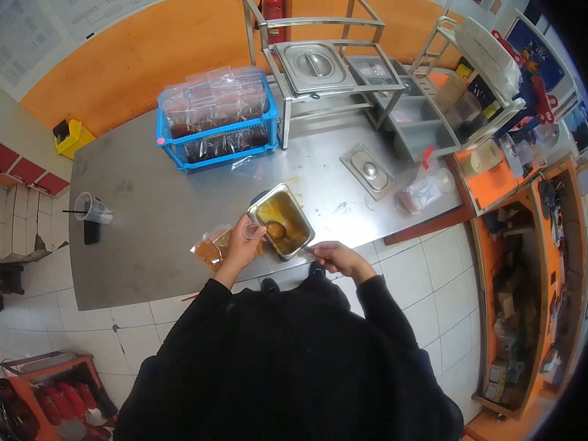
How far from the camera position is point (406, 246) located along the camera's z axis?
4.780 ft

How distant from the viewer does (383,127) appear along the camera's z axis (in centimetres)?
67.7

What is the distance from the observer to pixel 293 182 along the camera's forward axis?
2.156ft

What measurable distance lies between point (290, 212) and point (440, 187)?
0.495m

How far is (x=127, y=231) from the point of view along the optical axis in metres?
0.591

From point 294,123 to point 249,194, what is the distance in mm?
342

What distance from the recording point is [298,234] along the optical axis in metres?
0.576

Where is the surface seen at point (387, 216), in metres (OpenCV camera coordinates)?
(0.291, -0.012, 0.663)

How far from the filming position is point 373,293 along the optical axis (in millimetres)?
402

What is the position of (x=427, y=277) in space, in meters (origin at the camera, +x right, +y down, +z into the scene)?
(1.007, 0.411, 1.425)

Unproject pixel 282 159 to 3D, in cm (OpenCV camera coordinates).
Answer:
(-3.3, -18.8, 68.2)

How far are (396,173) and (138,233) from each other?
0.865 meters

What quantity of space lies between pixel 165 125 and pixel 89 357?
190.8cm

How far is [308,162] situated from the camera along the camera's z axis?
2.207ft

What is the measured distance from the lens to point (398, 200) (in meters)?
0.656

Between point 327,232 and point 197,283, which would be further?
point 327,232

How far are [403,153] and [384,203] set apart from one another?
8.47 inches

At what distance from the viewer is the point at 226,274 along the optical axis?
433 mm

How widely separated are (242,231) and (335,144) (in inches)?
16.88
